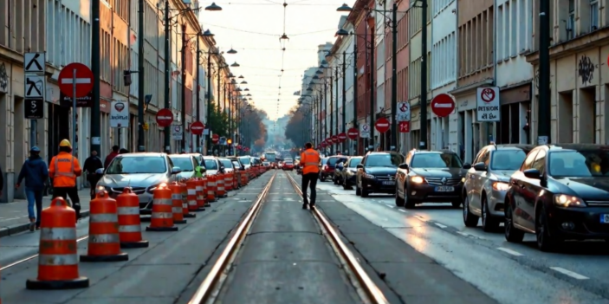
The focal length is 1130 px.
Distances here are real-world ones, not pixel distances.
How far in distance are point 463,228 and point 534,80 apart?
18108 mm

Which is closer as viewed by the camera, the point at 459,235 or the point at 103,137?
the point at 459,235

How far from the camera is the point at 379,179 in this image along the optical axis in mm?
38548

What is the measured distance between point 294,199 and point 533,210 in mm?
21926

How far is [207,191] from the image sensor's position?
3497 cm

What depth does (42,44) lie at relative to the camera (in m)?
39.1

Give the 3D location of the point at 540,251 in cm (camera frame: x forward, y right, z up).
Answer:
(1591, 334, -141)

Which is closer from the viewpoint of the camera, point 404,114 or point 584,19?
point 584,19

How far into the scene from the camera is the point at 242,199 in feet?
126

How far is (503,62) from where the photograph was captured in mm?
44102

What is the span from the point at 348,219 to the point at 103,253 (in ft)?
35.4

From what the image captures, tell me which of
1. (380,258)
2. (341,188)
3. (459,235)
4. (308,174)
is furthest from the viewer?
(341,188)

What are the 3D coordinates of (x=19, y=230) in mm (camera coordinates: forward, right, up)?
(21362, -5423, -1500)

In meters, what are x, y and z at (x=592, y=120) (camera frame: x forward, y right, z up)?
(32.53, 8.33, 0.90)

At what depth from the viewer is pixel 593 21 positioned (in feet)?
105

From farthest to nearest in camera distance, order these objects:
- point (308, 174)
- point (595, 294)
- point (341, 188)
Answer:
point (341, 188) → point (308, 174) → point (595, 294)

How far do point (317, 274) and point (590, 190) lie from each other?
470 centimetres

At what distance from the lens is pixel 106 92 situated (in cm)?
5575

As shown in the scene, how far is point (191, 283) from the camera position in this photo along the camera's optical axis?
38.7 feet

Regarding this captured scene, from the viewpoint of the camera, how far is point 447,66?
5942cm

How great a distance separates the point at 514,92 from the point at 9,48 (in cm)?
1877

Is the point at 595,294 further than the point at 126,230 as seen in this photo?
No

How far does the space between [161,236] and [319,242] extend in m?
3.13
